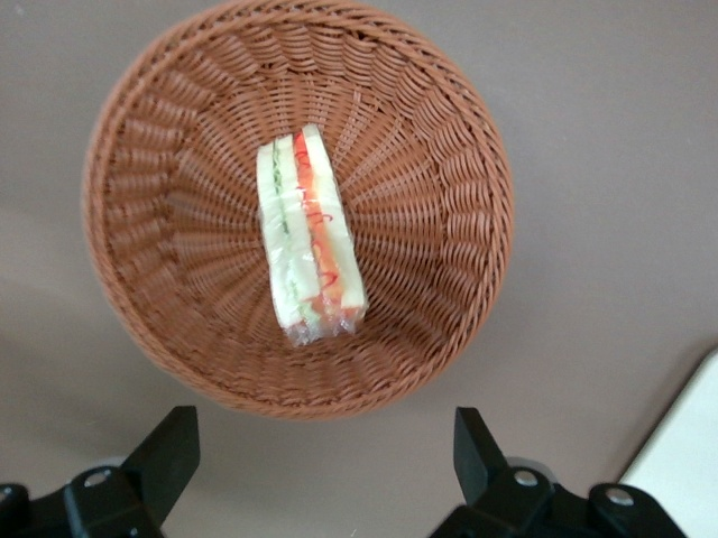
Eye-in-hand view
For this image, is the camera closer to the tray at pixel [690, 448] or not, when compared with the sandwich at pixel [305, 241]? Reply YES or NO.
NO.

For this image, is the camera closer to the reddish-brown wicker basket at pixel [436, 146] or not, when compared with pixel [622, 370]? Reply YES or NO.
YES.

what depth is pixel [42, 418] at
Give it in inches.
Roughly 15.8 in.

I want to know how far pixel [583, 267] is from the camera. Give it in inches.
Pixel [583, 267] sits about 13.8 in away.

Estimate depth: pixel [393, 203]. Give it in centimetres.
Approximately 33.2 cm.

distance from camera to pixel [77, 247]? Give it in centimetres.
35.7 cm.

